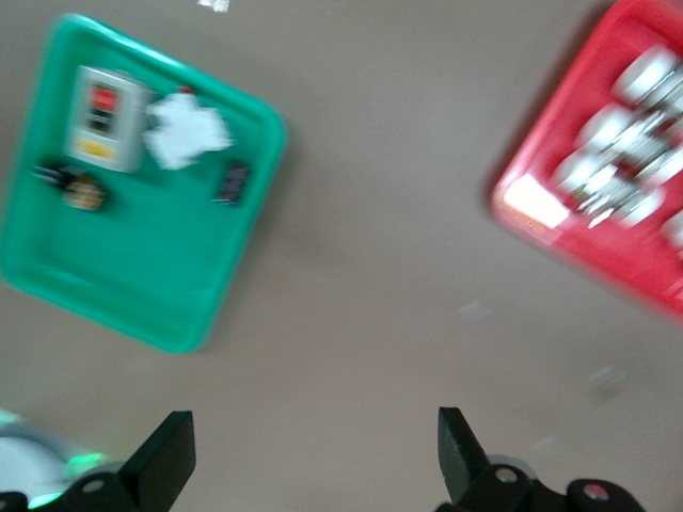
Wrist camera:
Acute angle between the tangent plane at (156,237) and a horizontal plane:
0°
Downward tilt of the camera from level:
74°
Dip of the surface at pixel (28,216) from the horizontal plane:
67°
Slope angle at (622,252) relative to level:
1°
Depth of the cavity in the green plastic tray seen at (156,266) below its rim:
3.0 cm
